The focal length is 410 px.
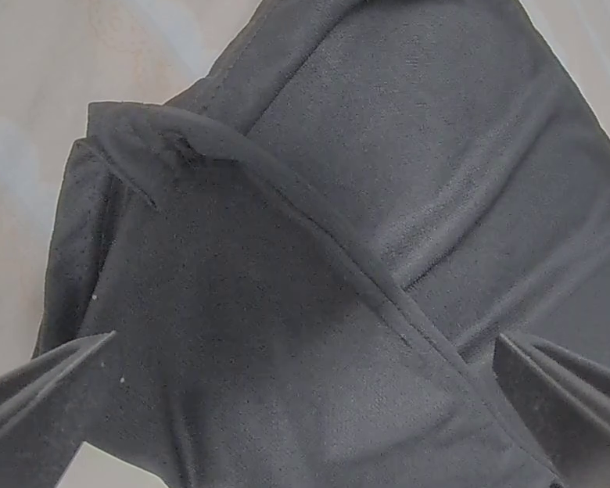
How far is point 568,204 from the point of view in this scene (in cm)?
25.0

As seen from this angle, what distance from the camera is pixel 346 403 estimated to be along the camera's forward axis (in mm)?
172

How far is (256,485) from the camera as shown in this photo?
0.509 ft

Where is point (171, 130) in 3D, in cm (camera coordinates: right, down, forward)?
(-4.3, -3.5, 12.2)

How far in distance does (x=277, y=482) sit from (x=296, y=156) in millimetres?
132

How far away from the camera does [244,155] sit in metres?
0.133

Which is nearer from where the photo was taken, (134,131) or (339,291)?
(134,131)

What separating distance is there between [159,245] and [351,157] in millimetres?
86

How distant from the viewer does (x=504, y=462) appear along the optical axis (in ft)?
0.756

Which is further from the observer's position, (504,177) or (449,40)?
(504,177)

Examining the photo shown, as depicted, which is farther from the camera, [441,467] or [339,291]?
[441,467]

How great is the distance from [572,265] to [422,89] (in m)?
0.168

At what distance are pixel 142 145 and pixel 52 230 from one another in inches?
1.67

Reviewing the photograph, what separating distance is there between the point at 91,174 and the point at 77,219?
0.016 meters

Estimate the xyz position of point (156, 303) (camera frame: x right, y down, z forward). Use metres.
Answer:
(-0.050, 0.021, 0.135)

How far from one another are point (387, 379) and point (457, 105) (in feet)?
0.460

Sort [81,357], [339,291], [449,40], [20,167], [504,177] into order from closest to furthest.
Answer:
[81,357]
[20,167]
[339,291]
[449,40]
[504,177]

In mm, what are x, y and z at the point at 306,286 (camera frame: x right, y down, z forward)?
(1, 17, 160)

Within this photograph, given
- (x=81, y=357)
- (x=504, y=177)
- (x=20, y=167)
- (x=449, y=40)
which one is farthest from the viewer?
(x=504, y=177)

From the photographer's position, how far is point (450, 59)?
195 millimetres

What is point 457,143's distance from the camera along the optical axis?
0.652 feet

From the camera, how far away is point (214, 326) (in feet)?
0.476

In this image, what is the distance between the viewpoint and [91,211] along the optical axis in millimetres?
125
